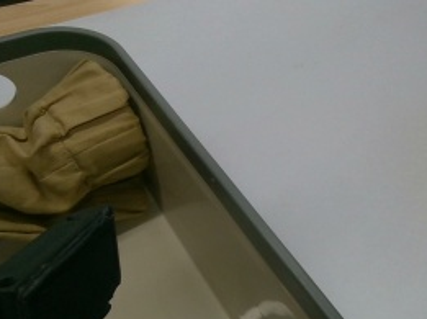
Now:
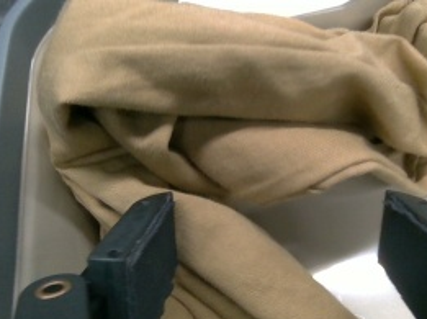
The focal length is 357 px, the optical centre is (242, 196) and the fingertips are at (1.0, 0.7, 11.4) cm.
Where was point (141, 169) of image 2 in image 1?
out of view
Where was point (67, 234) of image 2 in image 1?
out of view
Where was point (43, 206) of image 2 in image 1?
out of view
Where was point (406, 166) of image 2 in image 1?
[42, 222]
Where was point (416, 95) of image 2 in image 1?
[24, 173]
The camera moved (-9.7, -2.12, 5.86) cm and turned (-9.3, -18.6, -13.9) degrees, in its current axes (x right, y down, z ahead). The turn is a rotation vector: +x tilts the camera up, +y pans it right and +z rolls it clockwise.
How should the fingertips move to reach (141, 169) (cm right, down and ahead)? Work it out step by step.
In image 1: out of view, so can't triangulate
Estimated depth ≈ 12.2 cm
Right of the camera = (x - centre x) × depth / focal length = (141 - 242) × 12.2 / 357 = -3.5 cm
Down from the camera = (y - centre y) × depth / focal length = (169 - 196) × 12.2 / 357 = -0.9 cm
From the fingertips = (right, down, depth) - fingertips = (-3.5, -0.9, 12.2) - (1.0, 0.7, 11.4) = (-4.5, -1.6, 0.8) cm
Would the fingertips close on that exact spot? maybe
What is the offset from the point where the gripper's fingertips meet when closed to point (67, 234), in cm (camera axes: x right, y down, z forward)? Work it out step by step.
In image 1: out of view, so can't triangulate
Estimated depth ≈ 13.1 cm
Right of the camera = (x - centre x) × depth / focal length = (67 - 242) × 13.1 / 357 = -6.4 cm
Down from the camera = (y - centre y) × depth / focal length = (234 - 196) × 13.1 / 357 = 1.4 cm
From the fingertips = (right, down, depth) - fingertips = (-6.4, 1.4, 13.1) - (1.0, 0.7, 11.4) = (-7.4, 0.7, 1.7) cm
Would the fingertips close on that exact spot? no
